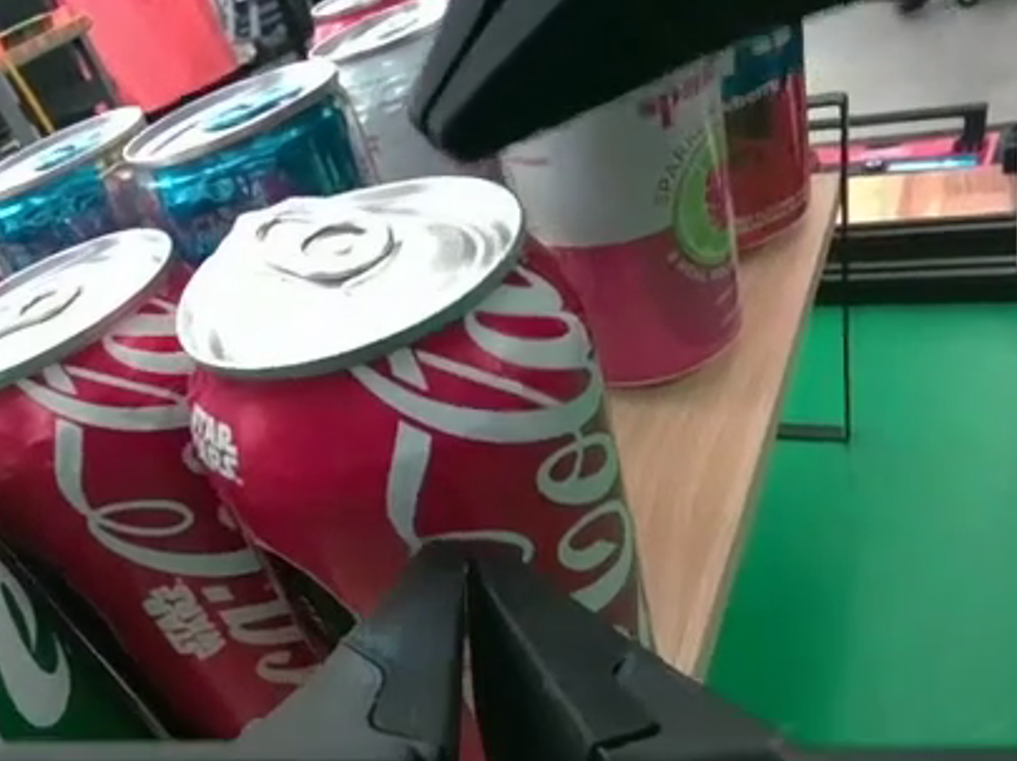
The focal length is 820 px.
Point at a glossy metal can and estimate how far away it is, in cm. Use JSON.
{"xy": [262, 146], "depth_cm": 16.5}
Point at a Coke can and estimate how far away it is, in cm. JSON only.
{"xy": [48, 372], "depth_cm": 13.4}
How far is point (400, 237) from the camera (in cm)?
11.5
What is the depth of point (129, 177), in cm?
18.1
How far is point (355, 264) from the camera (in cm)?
11.0
